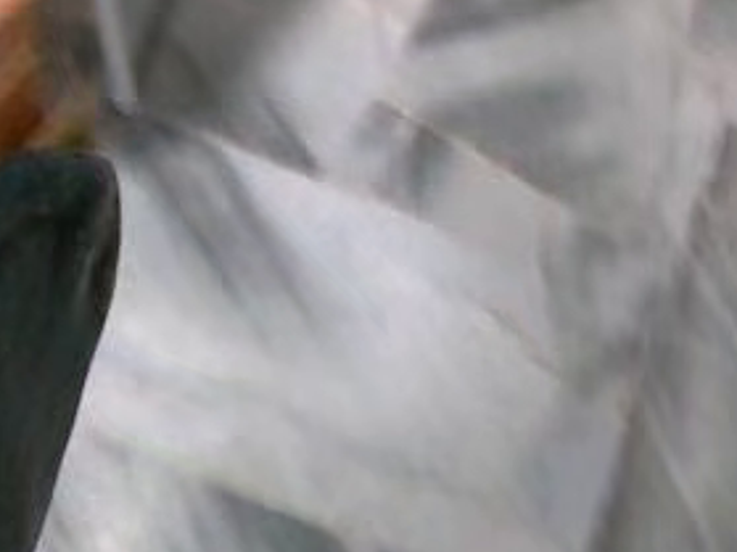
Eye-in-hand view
the spot at pixel (561, 270) range from camera - 1.063 metres.
the spot at pixel (442, 212) camera range - 1.065 metres.
farther from viewpoint the spot at pixel (91, 479) vs the spot at pixel (624, 336) - The spot at pixel (624, 336).
the spot at pixel (257, 252) depth - 0.988 metres.
distance from camera to the spot at pixel (540, 460) - 0.949 metres.
